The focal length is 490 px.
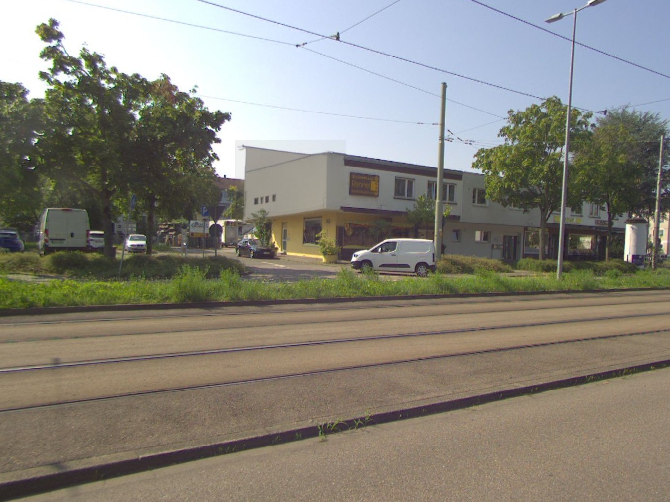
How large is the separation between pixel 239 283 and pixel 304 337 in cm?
409

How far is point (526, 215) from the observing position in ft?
141

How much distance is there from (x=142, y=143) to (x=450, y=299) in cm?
1437

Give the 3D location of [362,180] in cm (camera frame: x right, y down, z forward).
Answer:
(189, -465, 3351)

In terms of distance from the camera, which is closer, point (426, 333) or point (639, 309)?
point (426, 333)

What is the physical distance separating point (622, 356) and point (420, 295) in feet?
22.3

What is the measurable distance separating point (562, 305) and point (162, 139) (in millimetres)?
16633

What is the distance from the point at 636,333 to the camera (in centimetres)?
893

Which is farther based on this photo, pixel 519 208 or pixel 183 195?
pixel 519 208

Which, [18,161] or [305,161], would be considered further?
[305,161]

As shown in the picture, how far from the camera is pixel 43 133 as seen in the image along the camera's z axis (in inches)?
714

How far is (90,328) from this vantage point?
7220mm

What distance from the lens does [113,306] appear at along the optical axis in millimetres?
9165

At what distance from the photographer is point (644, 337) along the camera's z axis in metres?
8.39

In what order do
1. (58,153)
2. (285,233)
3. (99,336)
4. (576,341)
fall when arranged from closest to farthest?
1. (99,336)
2. (576,341)
3. (58,153)
4. (285,233)

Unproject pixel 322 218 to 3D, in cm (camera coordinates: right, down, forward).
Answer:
(-95, -236, 3676)

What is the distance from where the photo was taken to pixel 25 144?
16175 millimetres

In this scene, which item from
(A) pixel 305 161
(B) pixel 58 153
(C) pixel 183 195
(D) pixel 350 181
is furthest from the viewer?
(A) pixel 305 161

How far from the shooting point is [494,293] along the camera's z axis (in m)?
14.7

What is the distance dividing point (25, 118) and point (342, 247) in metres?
22.5

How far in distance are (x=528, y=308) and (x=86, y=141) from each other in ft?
53.5

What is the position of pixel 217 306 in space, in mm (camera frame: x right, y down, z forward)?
(-2392, 1089, 9908)

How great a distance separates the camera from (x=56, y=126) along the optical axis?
19700 mm
